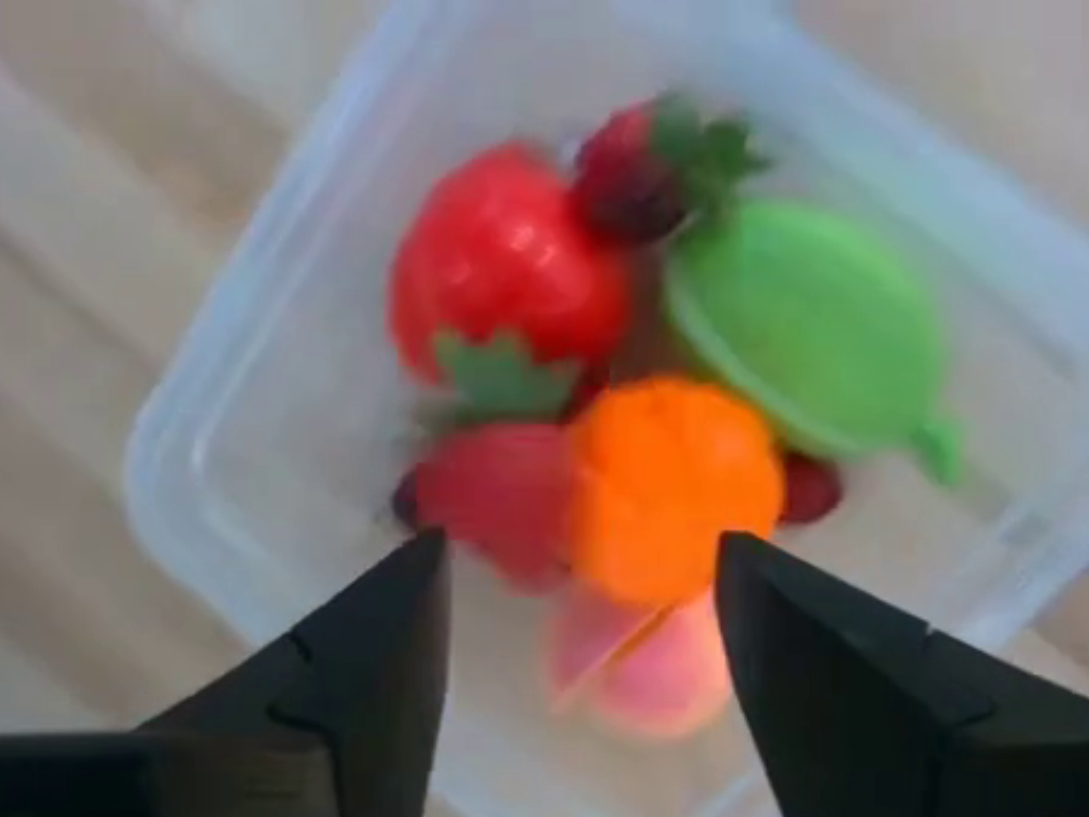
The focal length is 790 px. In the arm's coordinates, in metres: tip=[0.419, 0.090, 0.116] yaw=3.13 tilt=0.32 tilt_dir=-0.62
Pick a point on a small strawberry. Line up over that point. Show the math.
Small strawberry: at (663, 165)
Spot straight below the gripper: (649, 475)
Offset right in the image ≈ -0.001 m
Offset up in the image ≈ 0.063 m
Image right, in the arm's axes = (cos(yaw), sin(yaw)) = (cos(3.13), sin(3.13)) = (-1.000, 0.012)
Image up, in the arm's axes = (-sin(yaw), cos(yaw)) = (-0.012, -1.000)
Move = offset right · image right + offset up · image up = -0.001 · (-1.000, 0.012) + 0.063 · (-0.012, -1.000) = (0.000, -0.063) m
Target = tip + move = (0.419, 0.090) + (0.000, -0.063) = (0.419, 0.027) m
Length of the move = √(0.000² + (-0.063)²) = 0.063 m
Lined up before the move (within 0.02 m)? 0.063 ≥ 0.02, so no
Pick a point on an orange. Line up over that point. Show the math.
Orange: at (680, 483)
Spot straight below the gripper: (649, 475)
Offset right in the image ≈ 0.006 m
Offset up in the image ≈ -0.002 m
Image right, in the arm's axes = (cos(yaw), sin(yaw)) = (cos(3.13), sin(3.13)) = (-1.000, 0.012)
Image up, in the arm's axes = (-sin(yaw), cos(yaw)) = (-0.012, -1.000)
Move = offset right · image right + offset up · image up = 0.006 · (-1.000, 0.012) + (-0.002) · (-0.012, -1.000) = (-0.006, 0.002) m
Target = tip + move = (0.419, 0.090) + (-0.006, 0.002) = (0.413, 0.092) m
Length of the move = √((-0.006)² + 0.002²) = 0.006 m
Lined up before the move (within 0.02 m)? 0.006 < 0.02, so yes
